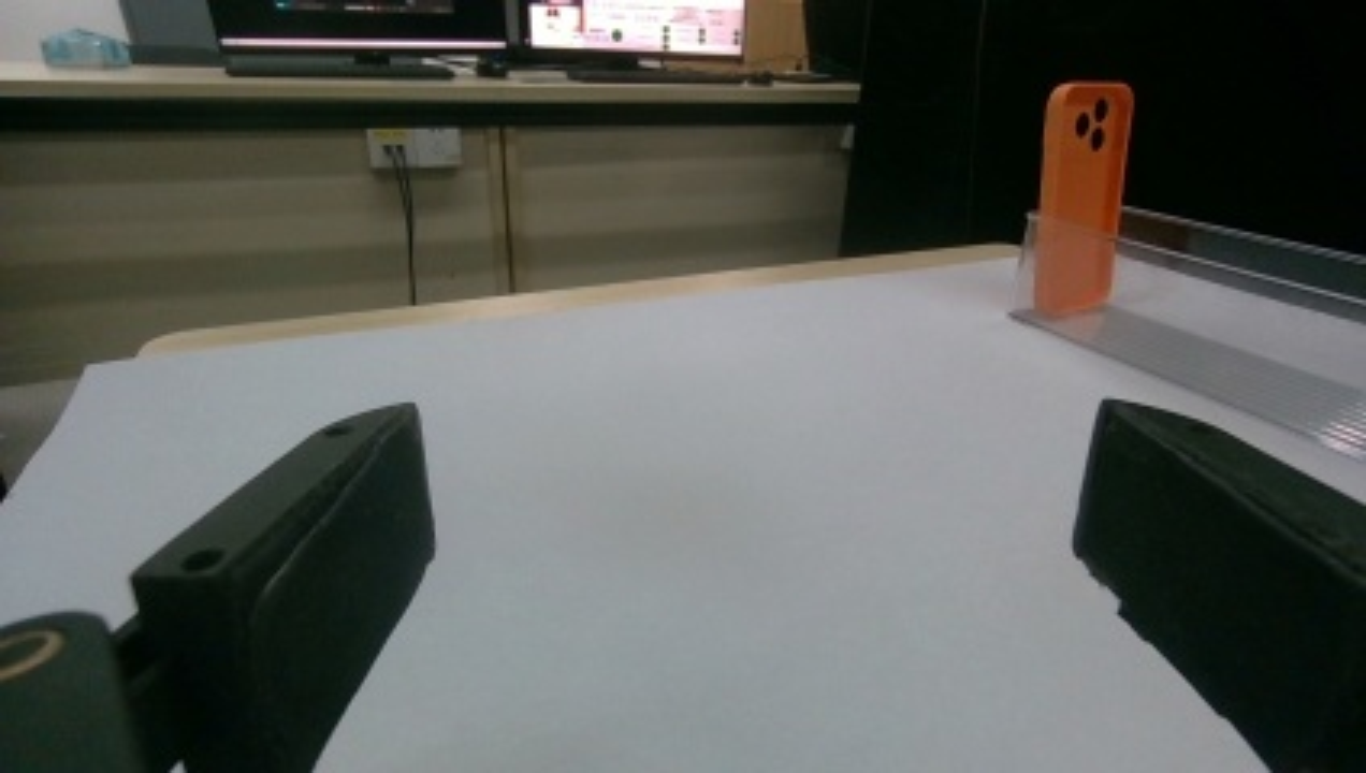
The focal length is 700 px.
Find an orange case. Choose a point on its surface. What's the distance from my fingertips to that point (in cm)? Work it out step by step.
Where the fingertips would meet: pixel (747, 426), depth ≈ 11.2 cm
Orange case: pixel (1087, 117), depth ≈ 45.9 cm
Ahead = object depth - fingertip depth = 45.9 - 11.2 = 34.7 cm
Right of the fingertips ≈ 25.9 cm
Down from the fingertips ≈ -18.4 cm
Straight-line distance = √(ahead² + right² + down²) = √(34.7² + 25.9² + (-18.4)²) = 47.0 cm
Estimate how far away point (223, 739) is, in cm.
5.7
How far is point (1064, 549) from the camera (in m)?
0.263
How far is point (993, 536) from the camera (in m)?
0.269
